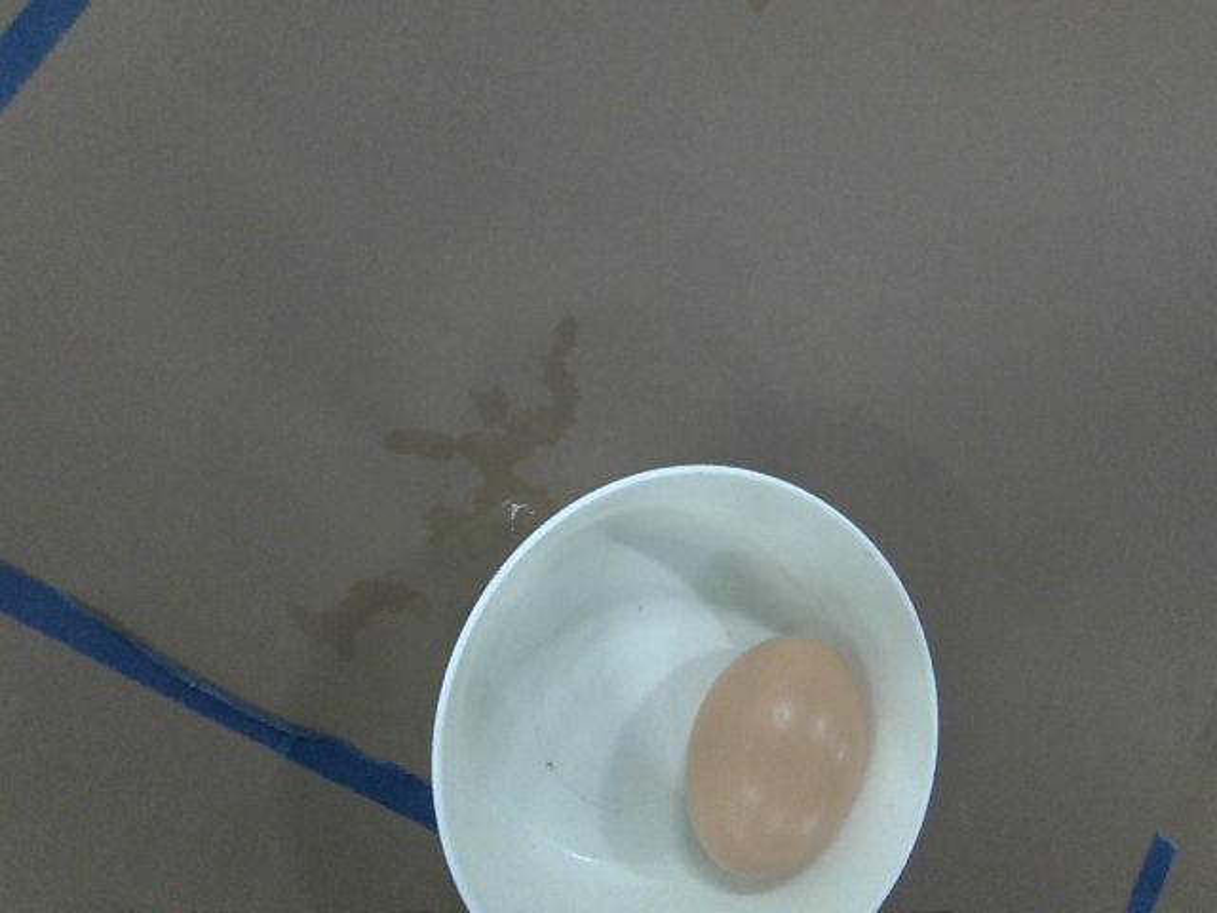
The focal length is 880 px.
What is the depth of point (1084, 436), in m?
0.29
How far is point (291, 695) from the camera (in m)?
0.21
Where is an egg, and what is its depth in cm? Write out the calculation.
Location: (780, 742)
Opposite edges: (736, 874), (815, 640)
Size in the image = √((815 - 736)² + (874 - 640)²) = 247 px
Actual size ≈ 6.0 cm
Depth = focal length × actual size / size in the image = 880 × 6.0 / 247 = 21.4 cm
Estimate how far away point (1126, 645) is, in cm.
29.0
